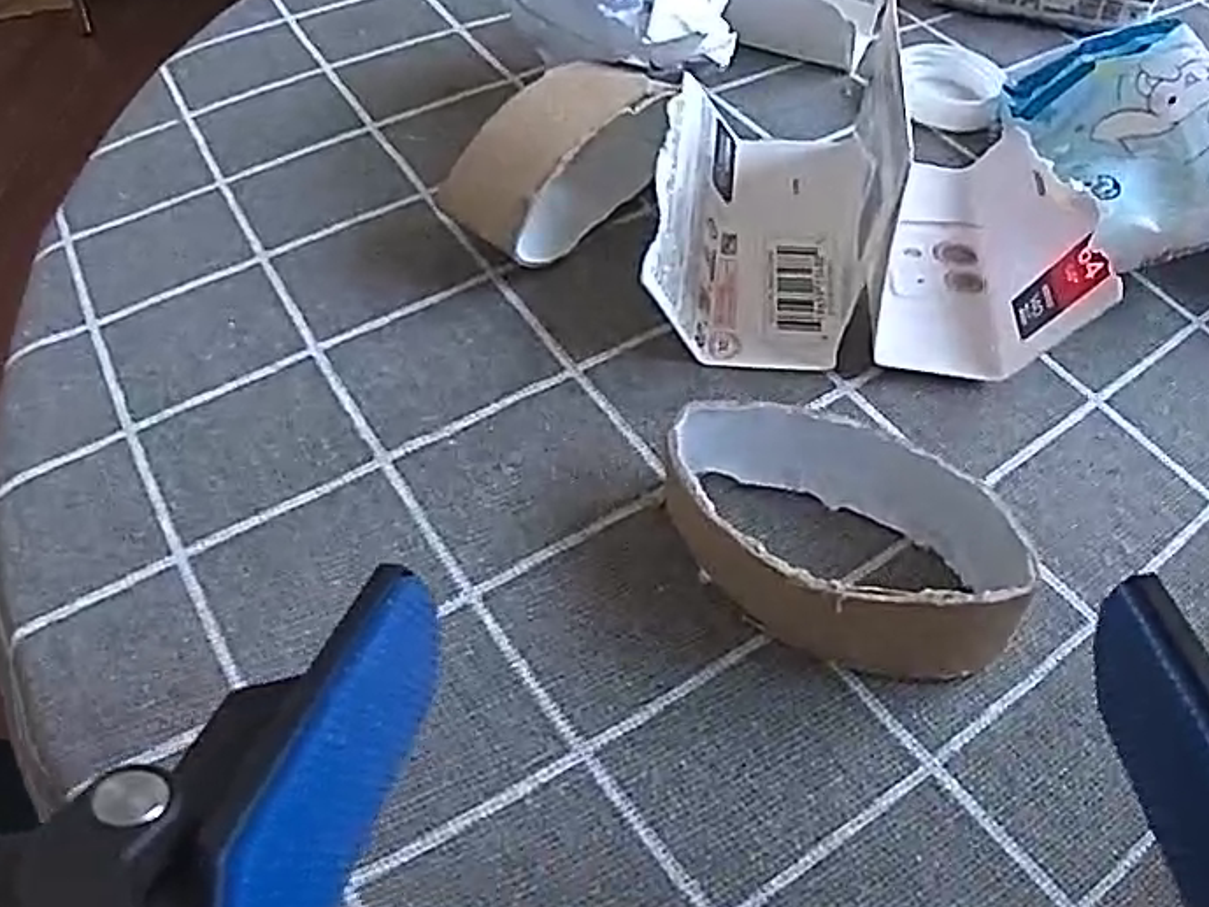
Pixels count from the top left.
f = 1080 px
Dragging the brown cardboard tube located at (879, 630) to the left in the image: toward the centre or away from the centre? toward the centre
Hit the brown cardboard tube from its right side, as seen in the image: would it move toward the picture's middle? yes
